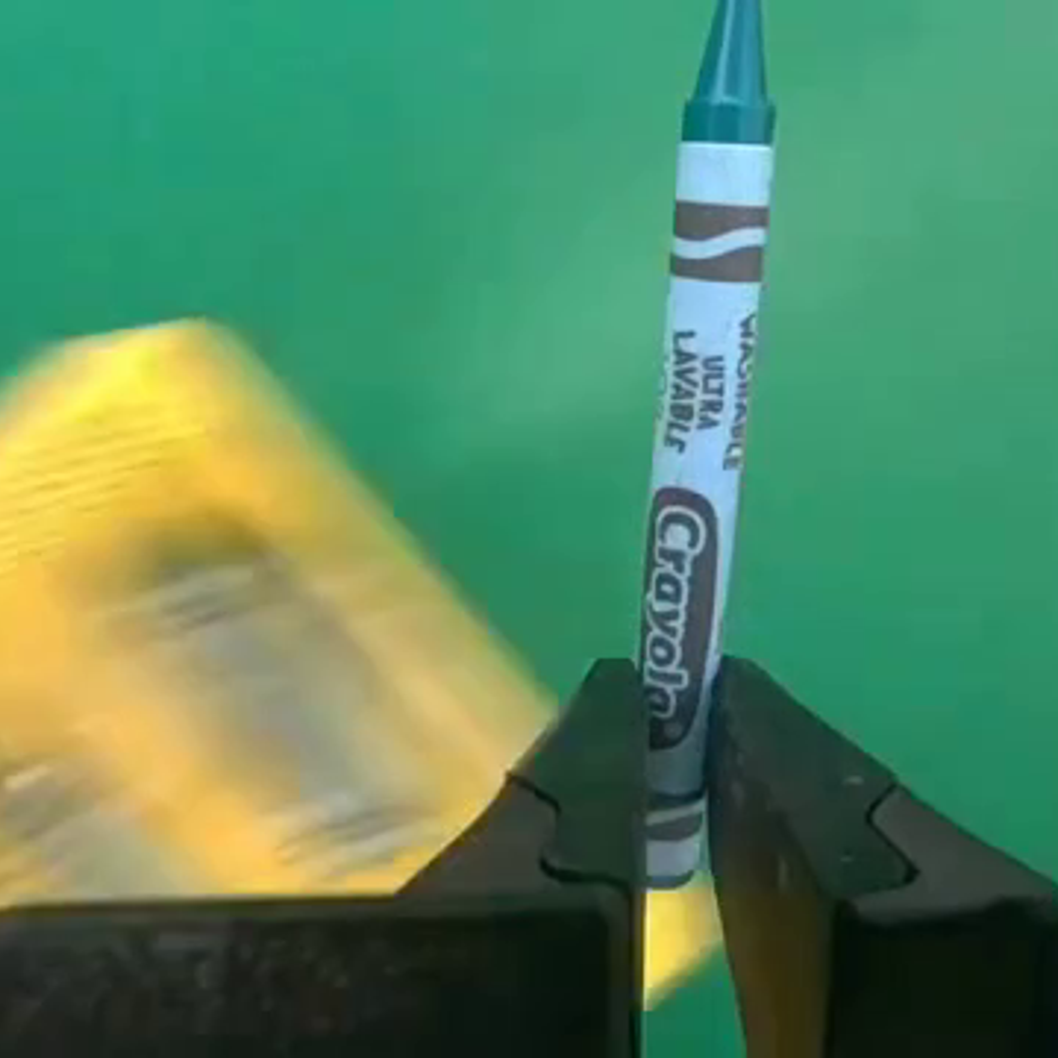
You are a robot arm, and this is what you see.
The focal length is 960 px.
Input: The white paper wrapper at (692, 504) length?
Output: Roughly 70 millimeters
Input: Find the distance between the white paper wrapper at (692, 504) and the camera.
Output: Roughly 92 millimeters
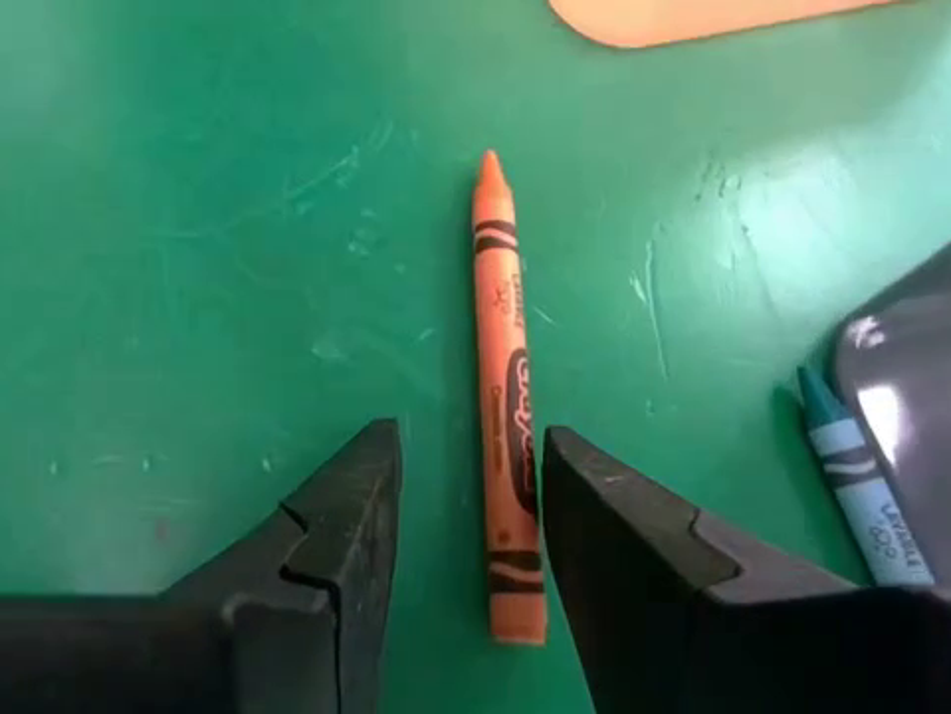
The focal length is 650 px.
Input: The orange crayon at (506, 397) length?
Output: Roughly 85 millimeters
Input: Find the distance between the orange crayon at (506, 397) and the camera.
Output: Roughly 104 millimeters
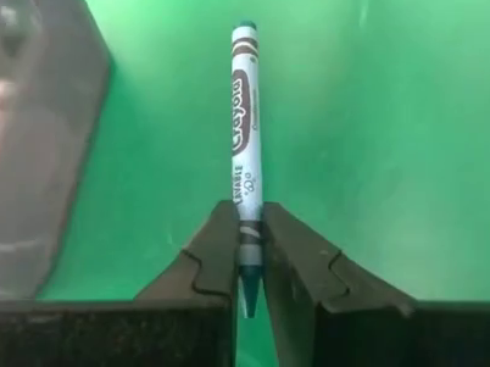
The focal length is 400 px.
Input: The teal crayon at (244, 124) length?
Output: Roughly 81 millimeters
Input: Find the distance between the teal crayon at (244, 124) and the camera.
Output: Roughly 109 millimeters
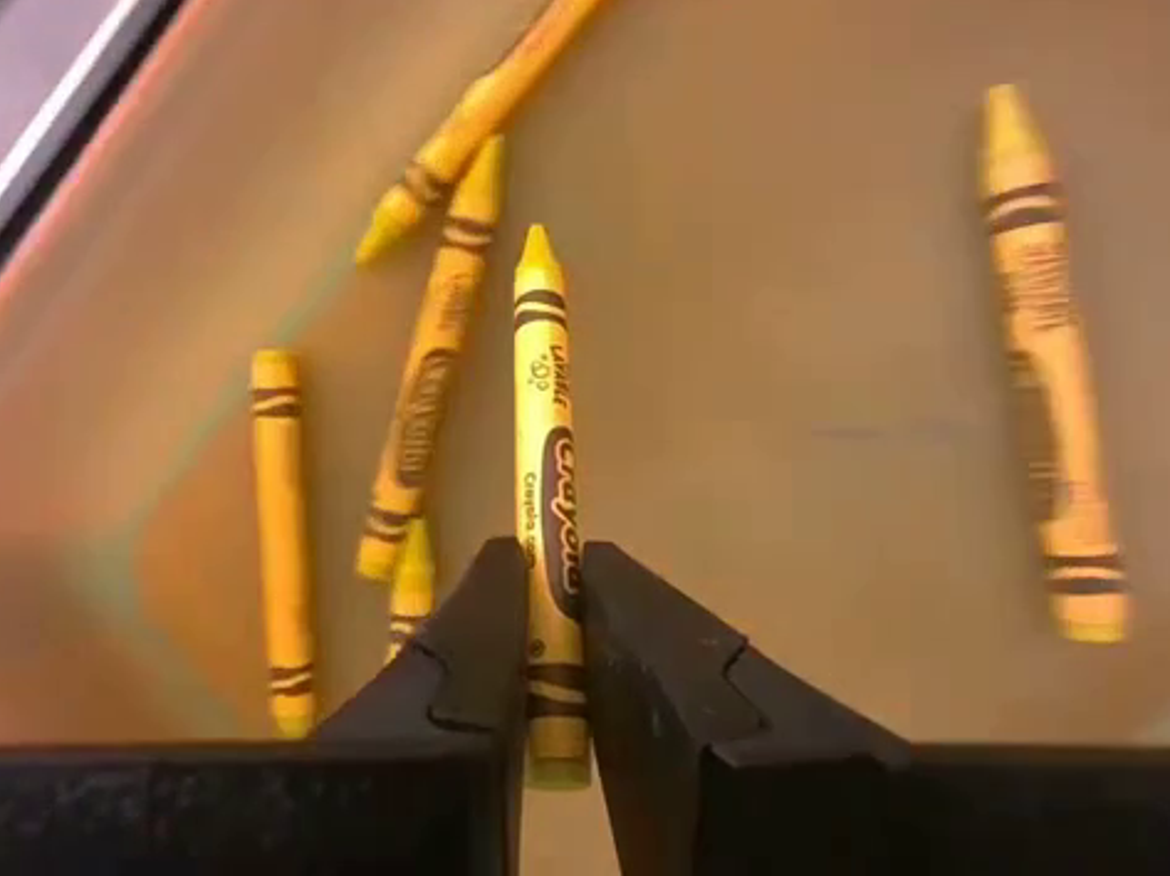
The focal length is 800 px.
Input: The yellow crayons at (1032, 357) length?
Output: Roughly 95 millimeters
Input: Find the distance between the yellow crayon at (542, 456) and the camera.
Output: Roughly 106 millimeters
